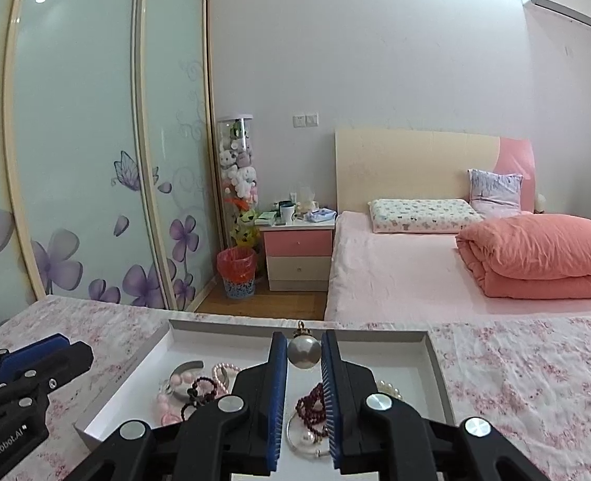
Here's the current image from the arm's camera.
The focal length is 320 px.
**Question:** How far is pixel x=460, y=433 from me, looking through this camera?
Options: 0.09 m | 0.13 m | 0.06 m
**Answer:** 0.06 m

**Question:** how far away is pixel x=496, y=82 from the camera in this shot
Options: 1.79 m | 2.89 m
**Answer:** 1.79 m

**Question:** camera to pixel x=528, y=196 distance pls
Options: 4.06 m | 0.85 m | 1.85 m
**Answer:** 1.85 m

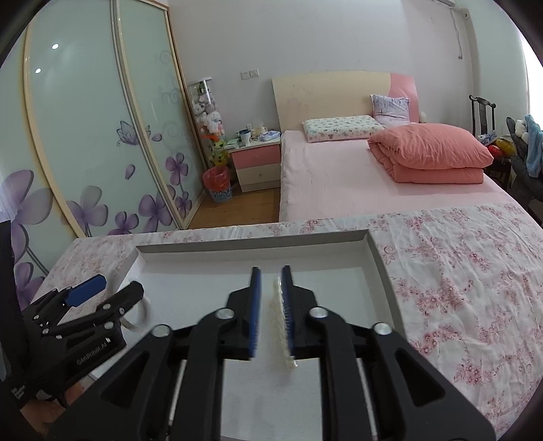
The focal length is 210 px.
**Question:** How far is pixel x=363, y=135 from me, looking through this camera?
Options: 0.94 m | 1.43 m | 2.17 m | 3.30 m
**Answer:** 1.43 m

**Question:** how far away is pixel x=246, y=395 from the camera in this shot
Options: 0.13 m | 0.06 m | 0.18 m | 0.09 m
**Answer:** 0.13 m

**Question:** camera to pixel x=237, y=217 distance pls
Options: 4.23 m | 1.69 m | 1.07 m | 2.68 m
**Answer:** 1.69 m

